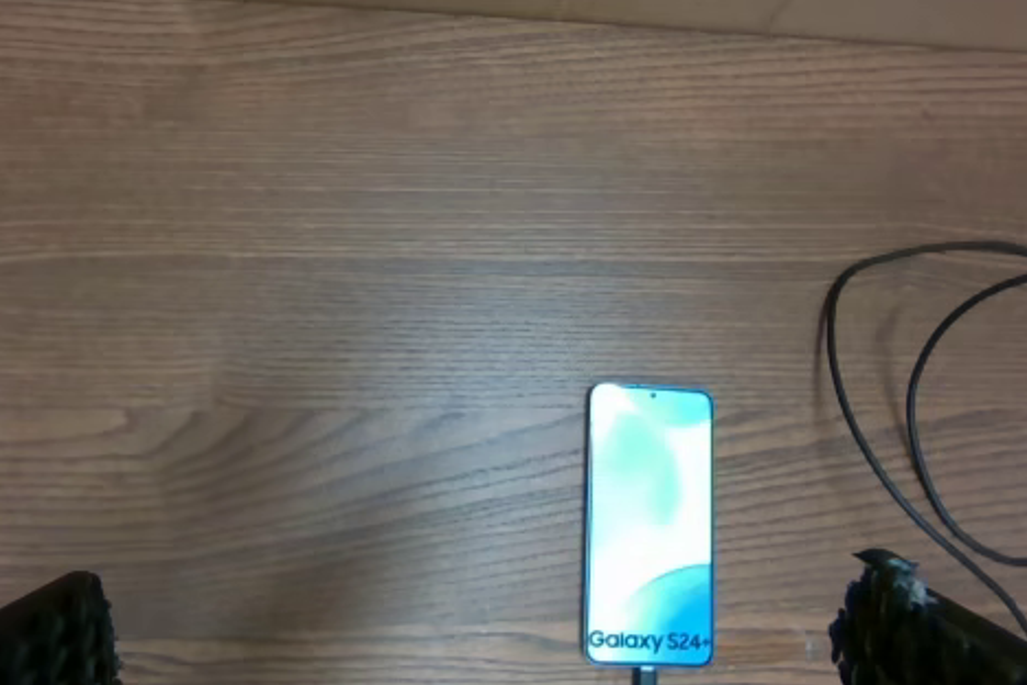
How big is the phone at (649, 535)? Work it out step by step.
Actual size ≈ 15.7 cm
Endpoints: (649, 387), (649, 666)
Size in pixels = 666 - 387 = 279 px
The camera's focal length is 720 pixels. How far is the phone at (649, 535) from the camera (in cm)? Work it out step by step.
Distance from the camera = focal length * actual size / size in pixels = 720 * 15.7 / 279 = 40.5 cm
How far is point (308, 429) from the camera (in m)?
0.41
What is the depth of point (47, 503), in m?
0.38
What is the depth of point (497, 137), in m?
0.45
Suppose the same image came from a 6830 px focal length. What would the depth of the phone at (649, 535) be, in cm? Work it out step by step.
Distance from the camera = focal length * actual size / size in pixels = 6830 * 15.7 / 279 = 384.3 cm
